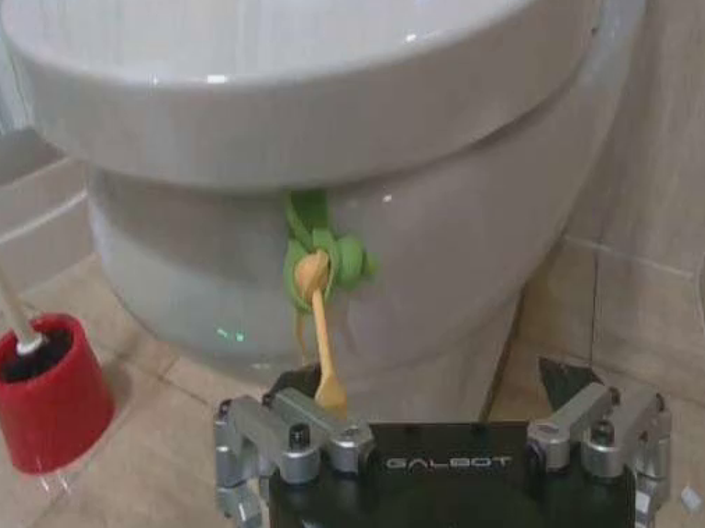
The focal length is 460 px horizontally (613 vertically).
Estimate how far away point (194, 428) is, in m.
0.575
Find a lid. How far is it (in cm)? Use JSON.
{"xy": [205, 41], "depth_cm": 20.1}
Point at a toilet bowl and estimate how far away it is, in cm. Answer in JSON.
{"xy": [408, 56], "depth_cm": 20.0}
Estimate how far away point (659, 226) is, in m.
0.826
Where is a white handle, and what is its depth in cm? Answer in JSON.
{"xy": [28, 340], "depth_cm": 53.5}
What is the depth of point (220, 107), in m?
0.181
